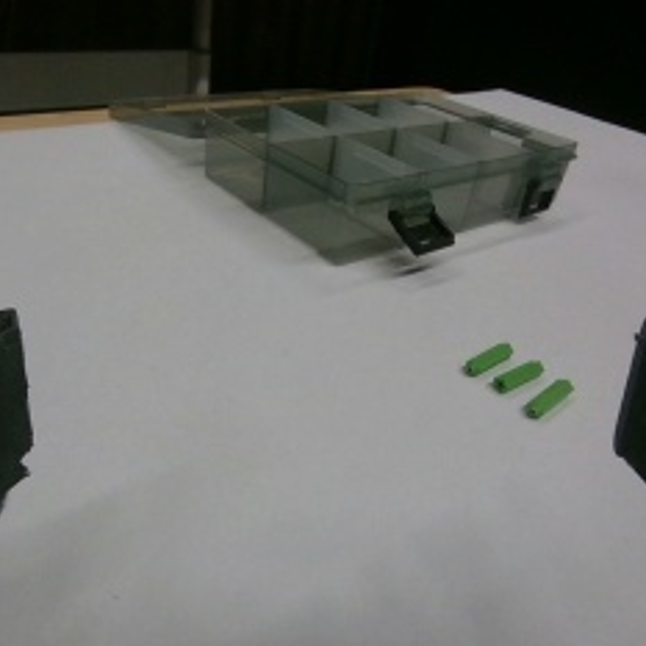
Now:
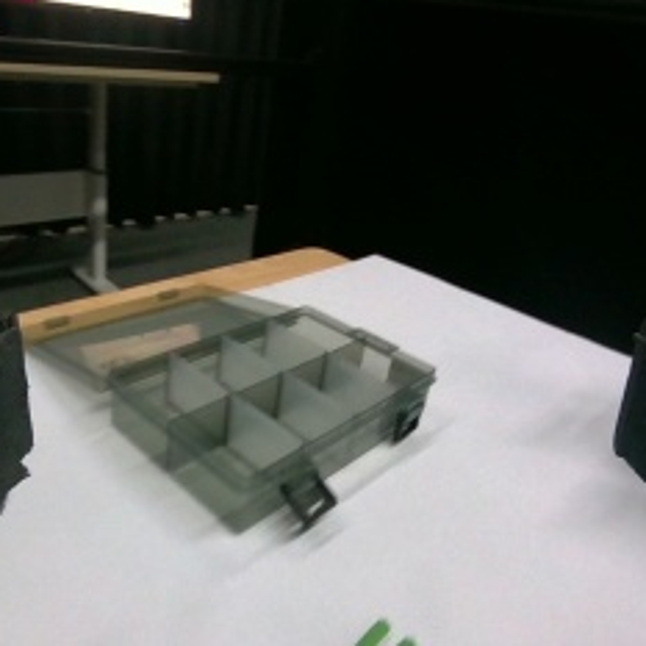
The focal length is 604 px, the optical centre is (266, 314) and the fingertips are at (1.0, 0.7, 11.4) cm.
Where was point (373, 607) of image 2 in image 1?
[494, 337]
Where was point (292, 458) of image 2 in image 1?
[406, 181]
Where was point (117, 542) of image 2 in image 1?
[205, 257]
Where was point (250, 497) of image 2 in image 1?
[354, 235]
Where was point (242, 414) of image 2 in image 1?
[351, 151]
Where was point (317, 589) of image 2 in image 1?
[428, 316]
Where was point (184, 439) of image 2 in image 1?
[283, 164]
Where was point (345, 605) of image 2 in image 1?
[461, 331]
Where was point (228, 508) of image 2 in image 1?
[328, 245]
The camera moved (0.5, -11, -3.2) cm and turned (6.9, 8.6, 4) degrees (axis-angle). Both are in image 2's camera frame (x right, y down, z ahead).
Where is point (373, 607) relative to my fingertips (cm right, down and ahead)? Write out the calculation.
Same point in image 1: (494, 337)
Lens distortion: small
Without the rotation = (494, 337) rotated by (-6.9, -8.6, -4) degrees = (400, 396)
Shift in y = 396 - 607 = -211 px
Pixels from centre = 396 - 314 = 82 px
Depth = (focal length · move down - pixels from centre · move ahead) / shift = (604 · (-11) - 82 · (-3.2)) / (-211) = (-6644 - (-262.4)) / (-211) = -6381.6 / (-211) = 30.2 cm
Right of the camera ≈ 5.4 cm
Down from the camera ≈ 14.8 cm
Offset = (right, down, depth) - fingertips = (5.4, 14.8, 30.2) - (1.0, 0.7, 11.4) = (4.4, 14.1, 18.8) cm
Is that point where the fingertips would close? no
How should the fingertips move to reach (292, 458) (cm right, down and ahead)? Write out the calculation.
Same point in image 1: (406, 181)
Lens distortion: small
Without the rotation = (406, 181) rotated by (-6.9, -8.6, -4) degrees = (305, 252)
Shift in y = 252 - 458 = -206 px
Pixels from centre = 252 - 314 = -62 px
Depth = (focal length · move down - pixels from centre · move ahead) / shift = (604 · (-11) - (-62) · (-3.2)) / (-206) = (-6644 - 198.4) / (-206) = -6842.4 / (-206) = 33.2 cm
Right of the camera = (x - centre x) · depth / focal length = (292 - 266) · 33.2 / 604 = 1.4 cm
Down from the camera = (y - centre y) · depth / focal length = (458 - 314) · 33.2 / 604 = 7.9 cm
Offset = (right, down, depth) - fingertips = (1.4, 7.9, 33.2) - (1.0, 0.7, 11.4) = (0.4, 7.2, 21.8) cm
Is that point where the fingertips would close? no
